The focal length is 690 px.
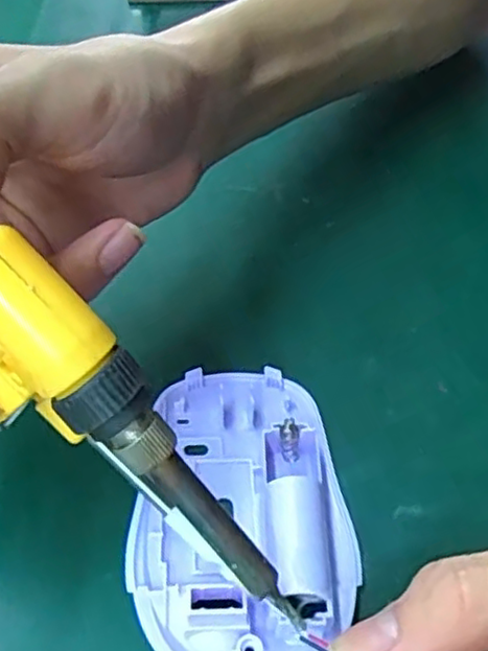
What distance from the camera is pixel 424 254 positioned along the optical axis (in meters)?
0.30

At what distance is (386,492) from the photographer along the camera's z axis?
21.5 cm

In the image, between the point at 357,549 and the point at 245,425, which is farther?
the point at 245,425

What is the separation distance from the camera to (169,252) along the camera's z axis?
0.914 ft

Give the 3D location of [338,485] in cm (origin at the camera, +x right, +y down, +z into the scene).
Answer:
(2.8, 4.7, 21.2)

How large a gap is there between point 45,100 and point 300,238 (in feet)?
0.55

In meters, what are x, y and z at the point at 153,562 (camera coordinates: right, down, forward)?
(-0.025, 0.065, 0.196)

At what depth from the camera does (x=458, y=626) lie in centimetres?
15.4

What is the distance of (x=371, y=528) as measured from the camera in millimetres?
206

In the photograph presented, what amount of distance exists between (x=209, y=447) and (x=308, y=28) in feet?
0.52

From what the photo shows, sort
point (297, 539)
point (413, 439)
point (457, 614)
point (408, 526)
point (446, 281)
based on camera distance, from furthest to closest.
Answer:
point (446, 281) → point (413, 439) → point (408, 526) → point (297, 539) → point (457, 614)

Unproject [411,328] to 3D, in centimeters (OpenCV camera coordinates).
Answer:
(6.3, 0.1, 26.4)

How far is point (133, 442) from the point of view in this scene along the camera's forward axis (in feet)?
0.50

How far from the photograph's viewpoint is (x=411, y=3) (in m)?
0.30

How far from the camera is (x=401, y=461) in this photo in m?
0.22

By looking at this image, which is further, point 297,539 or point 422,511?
point 422,511

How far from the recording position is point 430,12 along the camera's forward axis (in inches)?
12.27

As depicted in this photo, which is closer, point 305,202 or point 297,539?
point 297,539

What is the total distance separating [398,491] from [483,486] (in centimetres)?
2.6

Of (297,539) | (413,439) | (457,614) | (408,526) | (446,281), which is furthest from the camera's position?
(446,281)

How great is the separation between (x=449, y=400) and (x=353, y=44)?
0.15m

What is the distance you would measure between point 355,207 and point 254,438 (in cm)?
14.0

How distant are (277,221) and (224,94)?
0.09 metres
